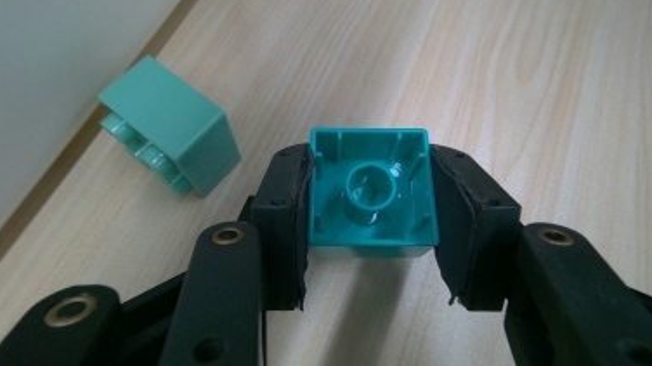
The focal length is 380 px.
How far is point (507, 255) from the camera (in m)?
0.07
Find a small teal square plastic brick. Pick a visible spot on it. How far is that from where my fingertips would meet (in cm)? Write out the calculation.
Where the fingertips would meet: at (368, 182), depth ≈ 11.4 cm
Small teal square plastic brick: at (167, 122), depth ≈ 10.2 cm
Forward = object depth − fingertip depth = 10.2 − 11.4 = -1.2 cm
Right of the fingertips ≈ -5.5 cm
Down from the fingertips ≈ -1.7 cm
Total distance = √(forward² + right² + down²) = √((-1.2)² + (-5.5)² + (-1.7)²) = 5.9 cm
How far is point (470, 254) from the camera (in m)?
0.07
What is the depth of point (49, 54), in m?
0.10
